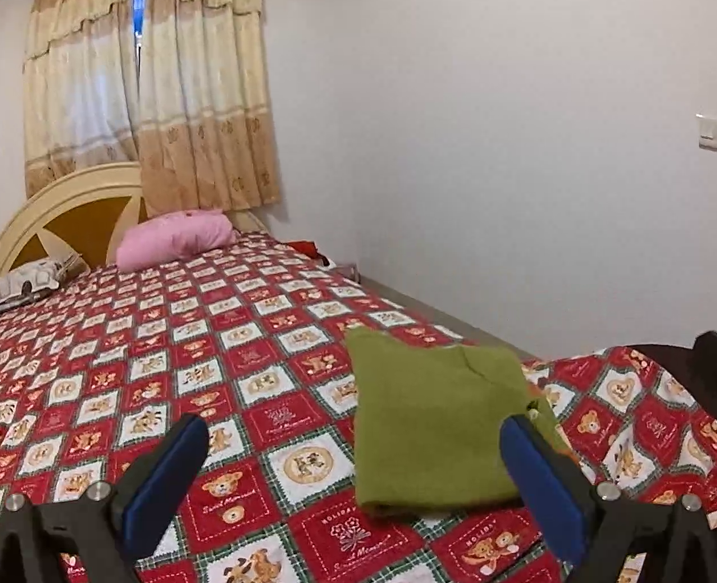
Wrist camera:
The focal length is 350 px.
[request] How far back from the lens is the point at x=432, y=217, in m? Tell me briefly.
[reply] Estimated at 1.54 meters.
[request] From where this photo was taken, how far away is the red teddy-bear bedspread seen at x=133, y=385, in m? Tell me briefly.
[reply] That's 0.45 meters.
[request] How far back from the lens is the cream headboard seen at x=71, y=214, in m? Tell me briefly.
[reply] Looks like 1.28 meters.
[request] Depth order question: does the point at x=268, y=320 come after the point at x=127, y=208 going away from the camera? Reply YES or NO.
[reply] NO
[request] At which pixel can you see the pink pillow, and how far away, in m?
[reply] x=173, y=239, 1.21 meters
